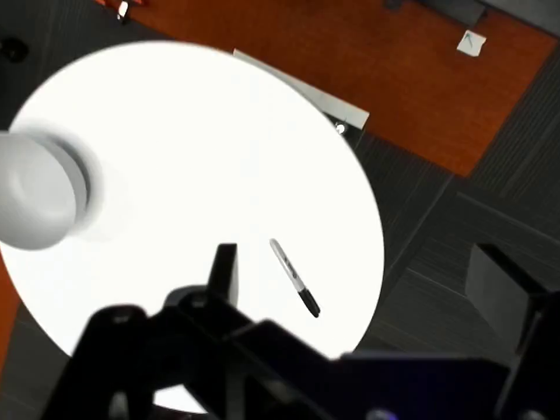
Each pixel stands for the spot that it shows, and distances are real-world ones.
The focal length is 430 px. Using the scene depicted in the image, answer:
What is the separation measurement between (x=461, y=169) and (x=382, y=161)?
24.4cm

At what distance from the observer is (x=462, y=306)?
1569mm

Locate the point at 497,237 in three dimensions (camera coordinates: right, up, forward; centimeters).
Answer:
(73.2, -9.4, 145.7)

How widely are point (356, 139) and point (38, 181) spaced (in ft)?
3.230

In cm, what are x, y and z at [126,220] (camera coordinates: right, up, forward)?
(-23.3, -1.6, 64.5)

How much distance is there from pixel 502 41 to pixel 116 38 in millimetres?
1164

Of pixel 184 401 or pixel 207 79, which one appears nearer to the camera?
pixel 207 79

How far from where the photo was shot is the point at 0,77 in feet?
4.670

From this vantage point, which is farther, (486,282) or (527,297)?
(486,282)

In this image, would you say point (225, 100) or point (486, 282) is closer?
point (486, 282)

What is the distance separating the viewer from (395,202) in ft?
4.750

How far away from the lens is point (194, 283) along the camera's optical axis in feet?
2.156

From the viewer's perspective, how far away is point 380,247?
596mm

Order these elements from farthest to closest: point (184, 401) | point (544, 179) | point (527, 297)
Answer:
1. point (544, 179)
2. point (184, 401)
3. point (527, 297)

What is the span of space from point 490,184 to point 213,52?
3.772ft

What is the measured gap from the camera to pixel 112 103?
58.3cm

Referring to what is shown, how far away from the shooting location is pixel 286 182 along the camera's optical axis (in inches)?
22.93

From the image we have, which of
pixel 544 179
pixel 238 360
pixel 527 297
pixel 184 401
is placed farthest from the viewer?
pixel 544 179

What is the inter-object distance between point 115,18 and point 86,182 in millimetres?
938

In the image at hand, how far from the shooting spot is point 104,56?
56.1cm

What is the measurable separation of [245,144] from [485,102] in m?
0.991

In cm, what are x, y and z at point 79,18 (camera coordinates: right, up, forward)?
(-64.3, 61.3, 135.9)

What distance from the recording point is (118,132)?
1.962ft
